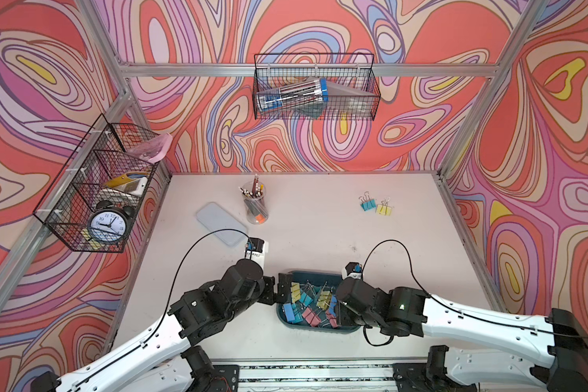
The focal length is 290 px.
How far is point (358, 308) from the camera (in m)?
0.59
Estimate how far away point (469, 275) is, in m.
0.95
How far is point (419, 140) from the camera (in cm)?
114.5
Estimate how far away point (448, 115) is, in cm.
106.6
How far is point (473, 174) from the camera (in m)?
1.08
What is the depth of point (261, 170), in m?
1.26
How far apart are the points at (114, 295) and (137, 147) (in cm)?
46.4
